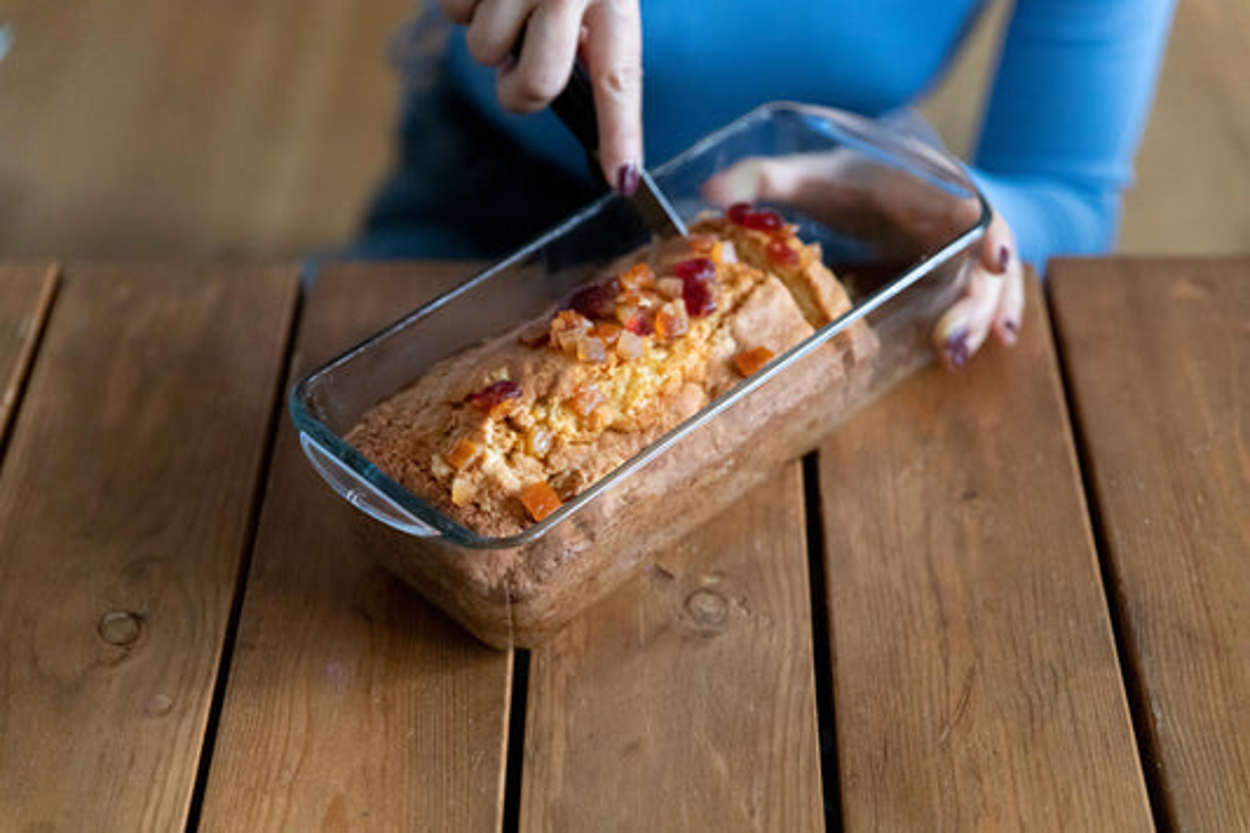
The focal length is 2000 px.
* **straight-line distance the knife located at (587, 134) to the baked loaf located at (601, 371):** 12 cm
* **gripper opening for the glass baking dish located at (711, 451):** 12 cm
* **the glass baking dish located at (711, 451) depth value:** 69 cm
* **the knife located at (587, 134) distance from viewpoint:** 76 cm
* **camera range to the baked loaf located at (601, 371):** 69 cm
